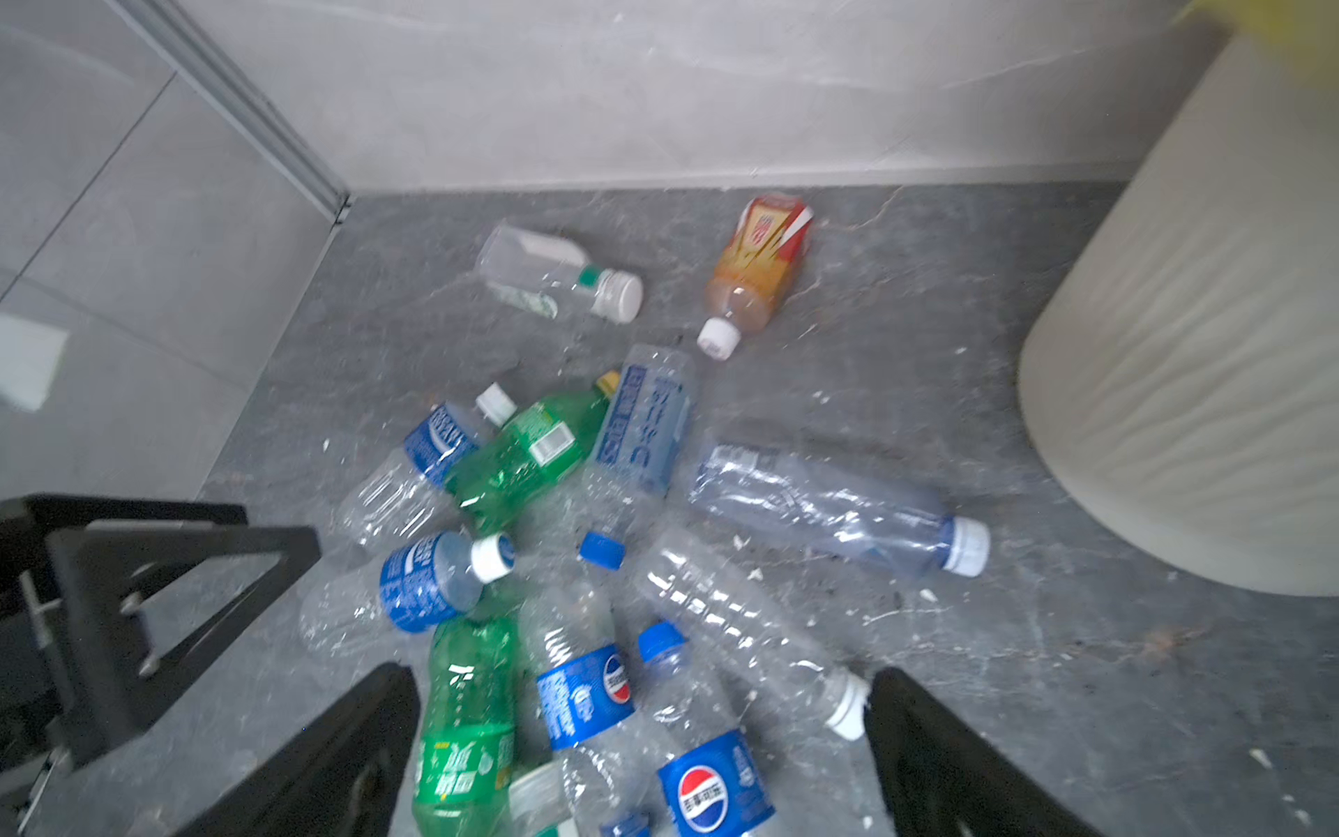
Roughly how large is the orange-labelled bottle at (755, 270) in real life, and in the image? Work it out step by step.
Physical size ≈ 14.1 cm
Opposite edges: (713, 358), (792, 196)
Apparent size = √((792 - 713)² + (358 - 196)²) = 180 px
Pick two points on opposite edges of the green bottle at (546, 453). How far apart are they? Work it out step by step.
Physical size ≈ 6.0 cm
Opposite edges: (514, 415), (565, 475)
Apparent size = √((565 - 514)² + (475 - 415)²) = 79 px
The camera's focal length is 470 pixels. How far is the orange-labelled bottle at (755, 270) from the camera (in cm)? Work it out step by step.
Distance from the camera = focal length × physical size / apparent size = 470 × 14.1 / 180 = 36.8 cm
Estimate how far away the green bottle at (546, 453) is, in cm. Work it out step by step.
Distance from the camera = focal length × physical size / apparent size = 470 × 6.0 / 79 = 35.7 cm
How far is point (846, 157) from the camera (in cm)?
45.6
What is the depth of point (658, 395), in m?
0.352
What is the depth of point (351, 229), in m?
0.627
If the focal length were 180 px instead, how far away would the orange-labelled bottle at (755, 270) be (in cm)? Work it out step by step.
Distance from the camera = focal length × physical size / apparent size = 180 × 14.1 / 180 = 14.1 cm
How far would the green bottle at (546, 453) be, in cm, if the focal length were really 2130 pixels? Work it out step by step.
Distance from the camera = focal length × physical size / apparent size = 2130 × 6.0 / 79 = 161.8 cm
